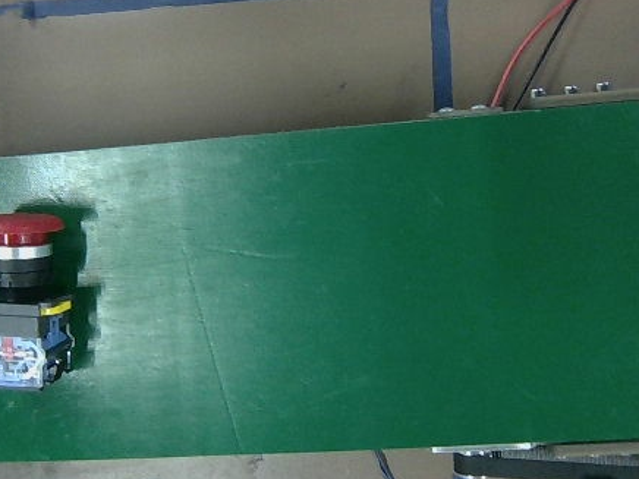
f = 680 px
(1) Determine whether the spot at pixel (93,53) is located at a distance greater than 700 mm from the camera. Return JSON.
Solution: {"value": false}
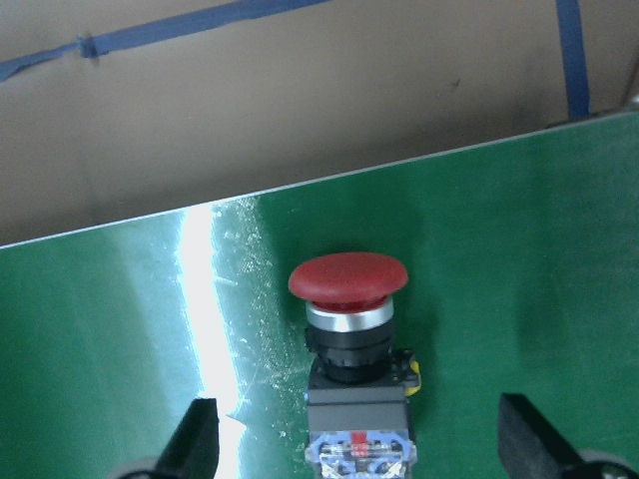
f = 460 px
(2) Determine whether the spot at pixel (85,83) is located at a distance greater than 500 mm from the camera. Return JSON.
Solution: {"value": false}
